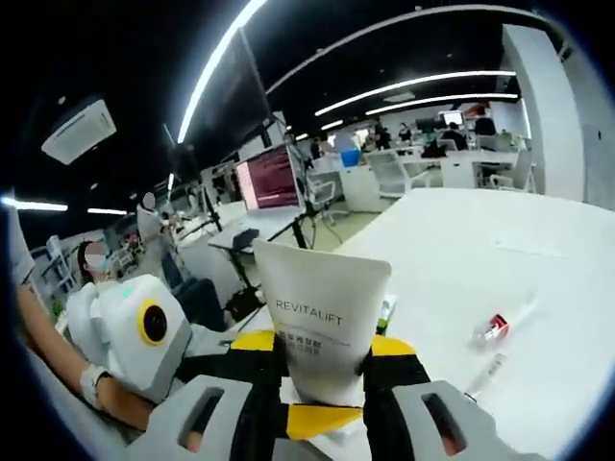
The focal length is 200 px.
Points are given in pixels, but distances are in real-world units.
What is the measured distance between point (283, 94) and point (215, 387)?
15.603 feet

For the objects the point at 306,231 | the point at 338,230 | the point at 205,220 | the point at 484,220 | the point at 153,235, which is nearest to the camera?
the point at 484,220

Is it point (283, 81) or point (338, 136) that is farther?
point (338, 136)

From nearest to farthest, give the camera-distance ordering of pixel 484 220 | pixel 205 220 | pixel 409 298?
pixel 409 298
pixel 484 220
pixel 205 220

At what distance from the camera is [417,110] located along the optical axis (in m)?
3.993

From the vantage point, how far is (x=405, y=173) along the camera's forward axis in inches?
67.56

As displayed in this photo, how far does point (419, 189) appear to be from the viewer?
1035 millimetres

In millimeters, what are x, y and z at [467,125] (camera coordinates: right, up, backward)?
(3289, 2588, -3101)

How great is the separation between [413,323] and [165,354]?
1.158 feet

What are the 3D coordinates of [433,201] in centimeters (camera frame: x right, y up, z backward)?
(51.6, 18.1, -81.2)

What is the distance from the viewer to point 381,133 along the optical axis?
12.804 feet

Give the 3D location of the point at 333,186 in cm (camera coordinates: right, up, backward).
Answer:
(19.2, 75.8, -277.9)

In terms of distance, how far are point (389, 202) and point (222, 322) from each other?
6.541ft

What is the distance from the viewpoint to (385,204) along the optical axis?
2207mm

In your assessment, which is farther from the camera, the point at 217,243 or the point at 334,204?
the point at 334,204

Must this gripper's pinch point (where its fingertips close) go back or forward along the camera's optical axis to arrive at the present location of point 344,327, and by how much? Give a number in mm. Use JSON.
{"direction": "back", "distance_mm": 55}

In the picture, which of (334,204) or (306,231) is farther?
(334,204)

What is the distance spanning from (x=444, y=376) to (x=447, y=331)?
3.40 inches

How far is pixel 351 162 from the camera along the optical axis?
2857 mm

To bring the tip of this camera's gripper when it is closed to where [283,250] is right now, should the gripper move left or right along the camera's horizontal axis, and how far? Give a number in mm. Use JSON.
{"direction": "left", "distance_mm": 26}

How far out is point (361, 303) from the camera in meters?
0.070

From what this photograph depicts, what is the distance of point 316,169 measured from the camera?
3.372 meters

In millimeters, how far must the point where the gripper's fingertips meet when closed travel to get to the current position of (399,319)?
257

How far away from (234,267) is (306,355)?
171.5 cm

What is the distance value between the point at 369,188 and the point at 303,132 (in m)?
3.214

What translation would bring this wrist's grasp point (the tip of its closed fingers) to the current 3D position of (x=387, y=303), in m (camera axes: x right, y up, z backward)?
(0.122, -0.068, -0.248)

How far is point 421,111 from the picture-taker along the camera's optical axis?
3.948 meters
